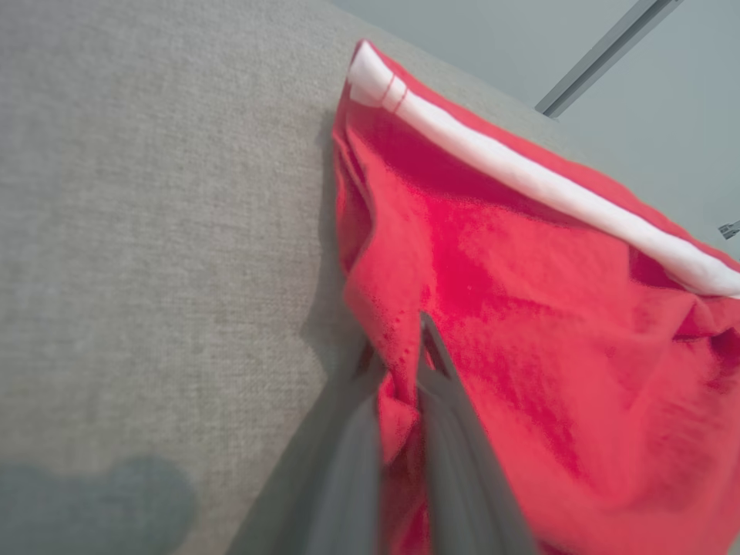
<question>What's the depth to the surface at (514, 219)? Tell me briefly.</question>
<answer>About 12.2 centimetres.</answer>
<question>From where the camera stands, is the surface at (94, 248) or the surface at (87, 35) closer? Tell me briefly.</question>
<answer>Going with the surface at (94, 248).</answer>
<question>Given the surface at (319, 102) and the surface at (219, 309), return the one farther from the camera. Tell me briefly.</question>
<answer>Probably the surface at (319, 102).</answer>
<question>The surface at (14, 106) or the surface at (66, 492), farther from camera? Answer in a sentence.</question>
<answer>The surface at (14, 106) is further.</answer>
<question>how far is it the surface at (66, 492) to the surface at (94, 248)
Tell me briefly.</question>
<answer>Close to 4.8 centimetres.</answer>
